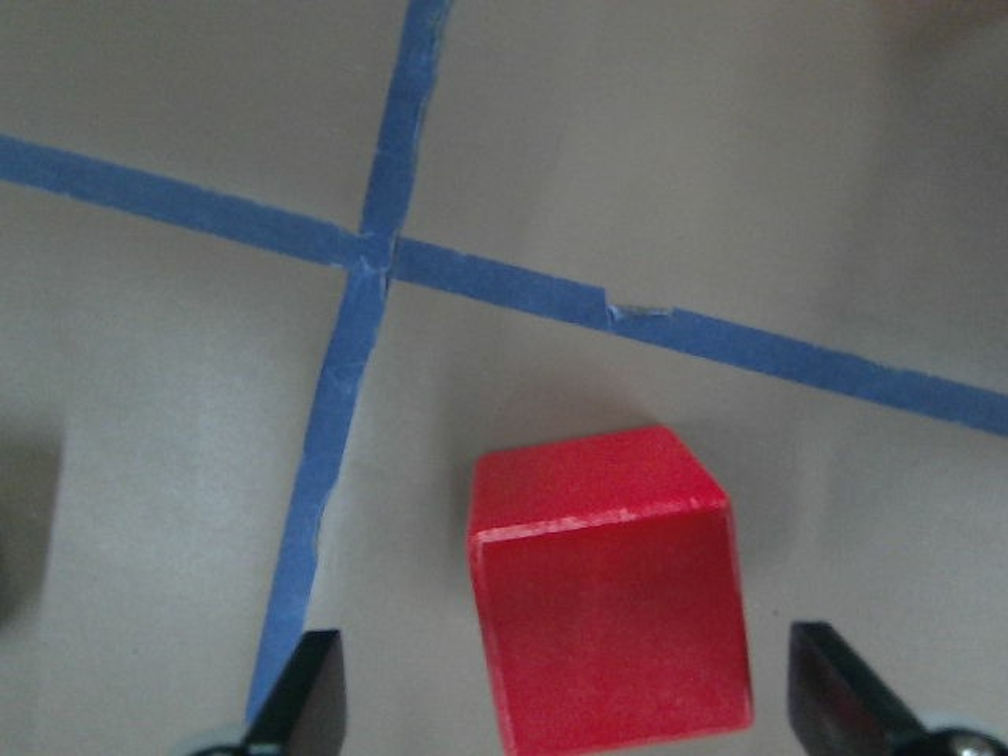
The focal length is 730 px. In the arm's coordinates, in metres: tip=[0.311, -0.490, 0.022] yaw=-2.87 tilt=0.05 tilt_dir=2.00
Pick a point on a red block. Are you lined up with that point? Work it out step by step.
Red block: at (604, 563)
Where the gripper would land: (562, 646)
Gap right in the picture ≈ 0.006 m
Gap up in the picture ≈ 0.028 m
Picture right, in the arm's axes = (cos(yaw), sin(yaw)) = (cos(-2.87), sin(-2.87)) = (-0.963, -0.268)
Picture up, in the arm's axes = (-sin(yaw), cos(yaw)) = (0.268, -0.963)
Move = gap right * picture right + gap up * picture up = 0.006 * (-0.963, -0.268) + 0.028 * (0.268, -0.963) = (0.002, -0.029) m
New position = tip + move = (0.311, -0.490) + (0.002, -0.029) = (0.313, -0.519) m
Distance to move = sqrt(0.002^2 + (-0.029)^2) = 0.029 m
Lined up (within 0.02 m)? 0.029 >= 0.02, so no
